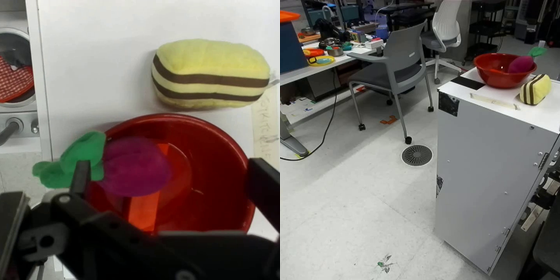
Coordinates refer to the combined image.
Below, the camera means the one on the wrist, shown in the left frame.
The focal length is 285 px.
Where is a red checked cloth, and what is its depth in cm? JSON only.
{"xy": [3, 79], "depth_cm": 61.0}
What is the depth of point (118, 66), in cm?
24.5
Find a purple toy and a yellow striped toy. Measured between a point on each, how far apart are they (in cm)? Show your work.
Purple toy: at (138, 167), depth ~ 20.5 cm
Yellow striped toy: at (210, 72), depth ~ 20.4 cm
Gap in the image plane ~ 8.5 cm
Depth gap = 20.5 - 20.4 = 0.1 cm
Total distance = sqrt(gap in the image plane**2 + depth gap**2) = sqrt(8.5**2 + 0.1**2) = 8.5 cm
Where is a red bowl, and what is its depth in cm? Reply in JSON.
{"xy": [211, 167], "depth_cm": 25.1}
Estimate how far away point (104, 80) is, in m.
0.247
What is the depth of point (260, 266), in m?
0.083
